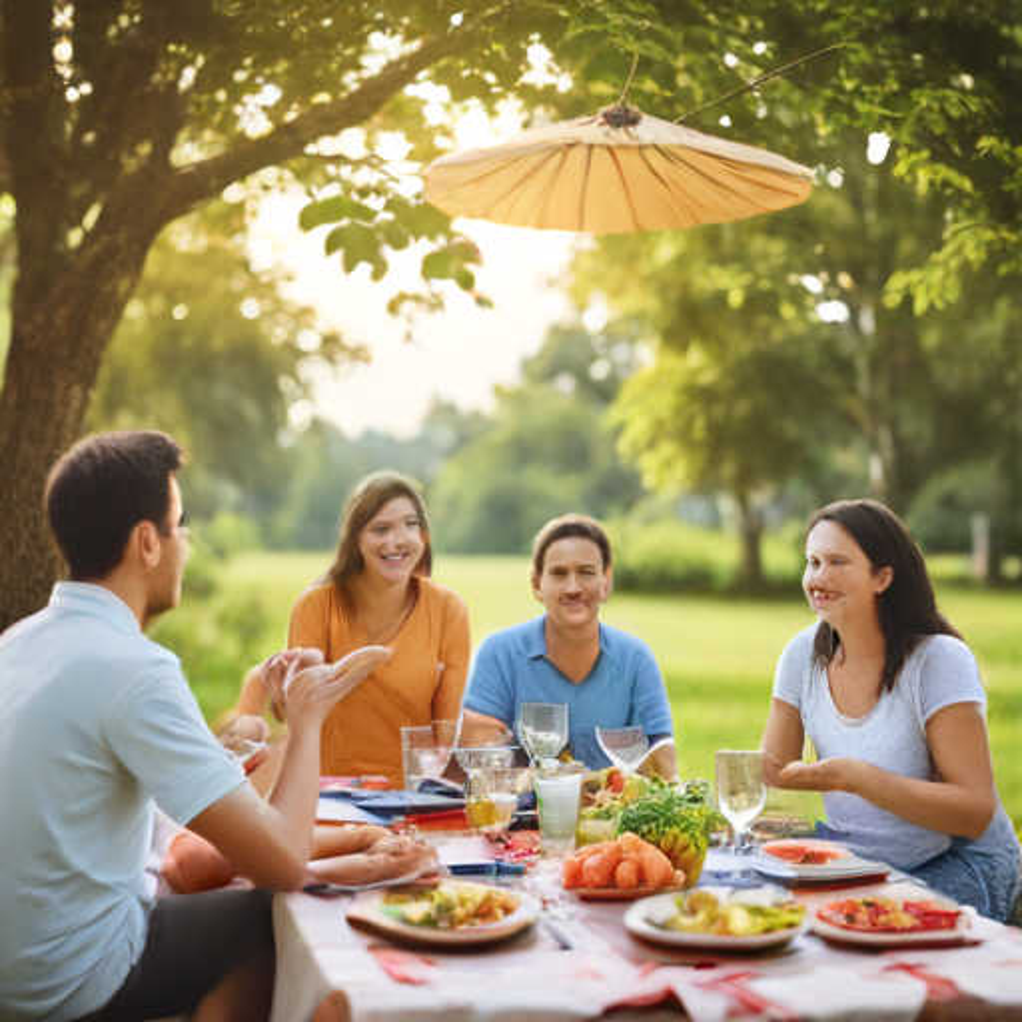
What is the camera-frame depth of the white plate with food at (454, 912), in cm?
208.0
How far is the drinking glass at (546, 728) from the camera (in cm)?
297.9
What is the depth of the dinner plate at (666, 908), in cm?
201.8
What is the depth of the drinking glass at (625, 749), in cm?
285.7
